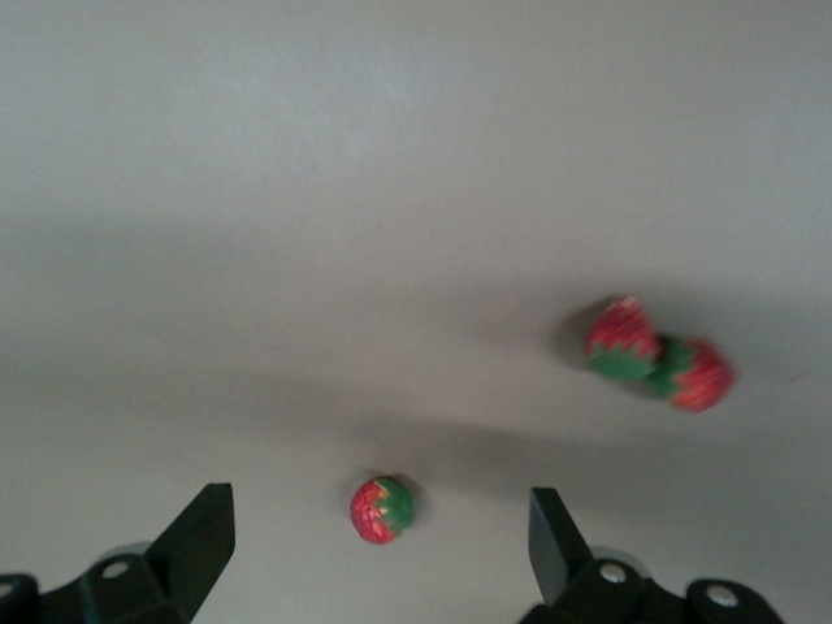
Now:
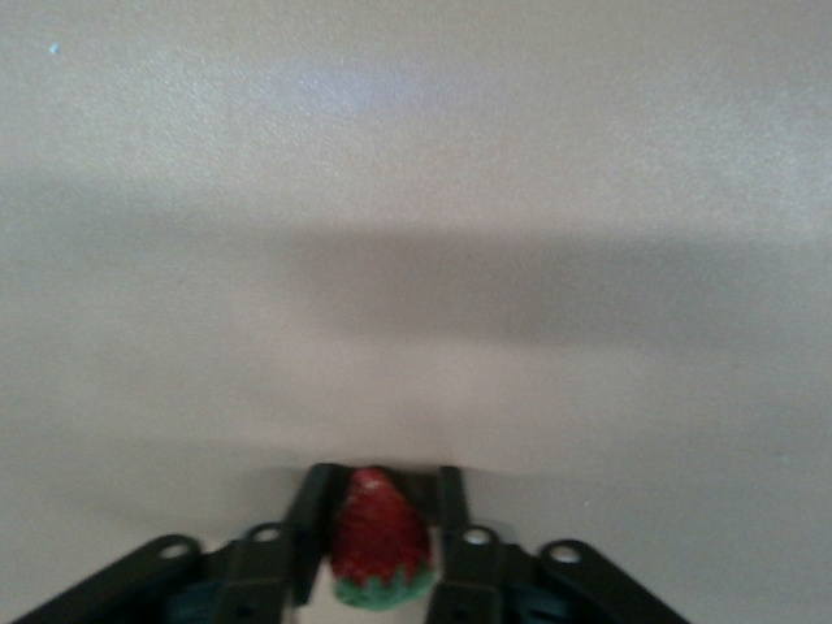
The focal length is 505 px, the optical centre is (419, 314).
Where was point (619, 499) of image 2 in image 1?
[796, 260]
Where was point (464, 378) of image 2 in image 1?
[687, 161]
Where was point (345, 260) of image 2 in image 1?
[611, 74]
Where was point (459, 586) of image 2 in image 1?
on the gripper
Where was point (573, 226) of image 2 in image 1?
[780, 44]
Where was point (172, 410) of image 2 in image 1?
[476, 185]
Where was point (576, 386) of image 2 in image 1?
[770, 168]
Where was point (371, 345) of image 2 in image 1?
[622, 136]
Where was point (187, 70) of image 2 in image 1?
out of view
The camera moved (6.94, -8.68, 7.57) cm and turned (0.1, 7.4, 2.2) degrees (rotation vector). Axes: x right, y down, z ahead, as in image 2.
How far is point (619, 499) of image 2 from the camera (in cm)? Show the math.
In image 1: (796, 260)
Lens distortion: small
With the camera's turn undone = (796, 260) rotated by (-0.1, -7.4, -2.2) degrees = (701, 253)
Parallax in y = 253 − 499 = -246 px
Pixels from centre = 253 − 314 = -61 px
Depth = (focal length × move down − pixels from centre × move ahead) / parallax = (505 × (-8.68) − (-61) × 7.57) / (-246) = (-4383.4 − (-461.77)) / (-246) = -3921.63 / (-246) = 15.9 cm
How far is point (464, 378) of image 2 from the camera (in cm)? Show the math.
In image 1: (687, 161)
Lens distortion: small
With the camera's turn undone = (687, 161) rotated by (-0.1, -7.4, -2.2) degrees = (603, 162)
Parallax in y = 162 − 378 = -216 px
Pixels from centre = 162 − 314 = -152 px
Depth = (focal length × move down − pixels from centre × move ahead) / parallax = (505 × (-8.68) − (-152) × 7.57) / (-216) = (-4383.4 − (-1150.64)) / (-216) = -3232.76 / (-216) = 15.0 cm
